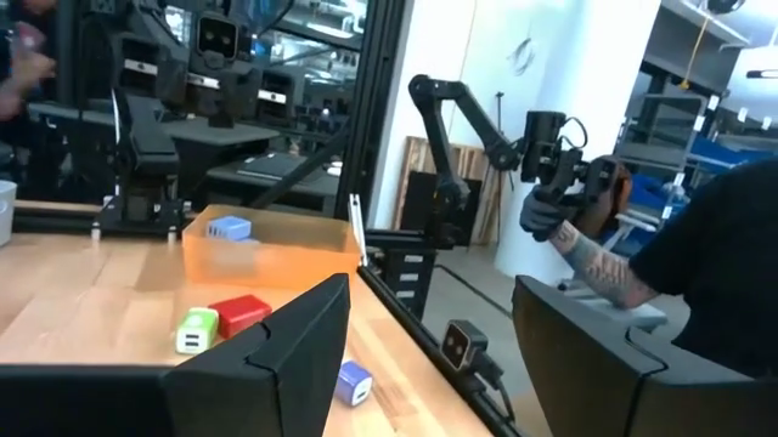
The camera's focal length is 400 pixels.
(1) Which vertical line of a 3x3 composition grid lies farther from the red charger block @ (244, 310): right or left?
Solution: right
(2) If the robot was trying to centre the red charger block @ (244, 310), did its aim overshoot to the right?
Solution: yes
